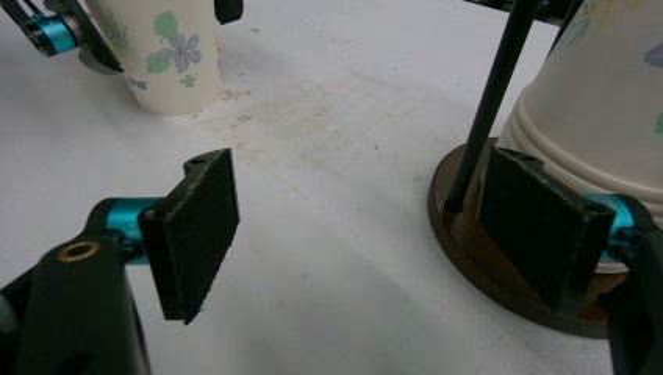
Which would the camera see as farther away: the spot at pixel x=207, y=77 or the spot at pixel x=508, y=285?
A. the spot at pixel x=508, y=285
B. the spot at pixel x=207, y=77
Answer:
B
Between the spot at pixel x=629, y=24 and the spot at pixel x=138, y=271, which is further from where the shot was taken?
A. the spot at pixel x=629, y=24
B. the spot at pixel x=138, y=271
Answer:
B
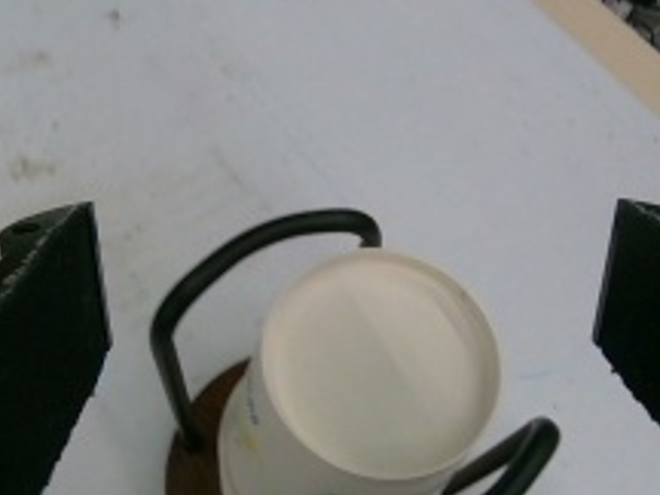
Which would the camera see as farther away: the spot at pixel x=99, y=169 or the spot at pixel x=456, y=114?
A. the spot at pixel x=456, y=114
B. the spot at pixel x=99, y=169
Answer:
A
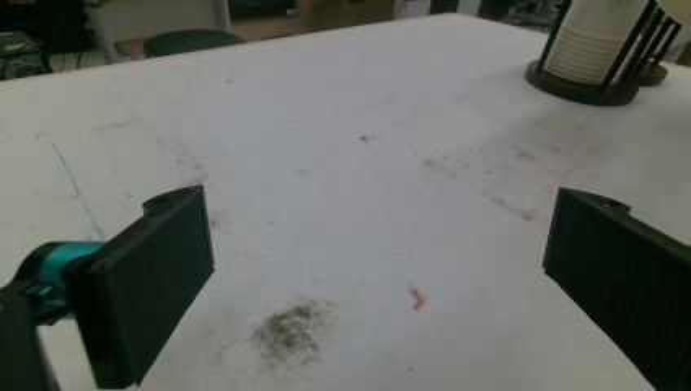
Which would the camera see as farther away: the spot at pixel x=269, y=26 or the spot at pixel x=416, y=56?
A. the spot at pixel x=269, y=26
B. the spot at pixel x=416, y=56
Answer:
A
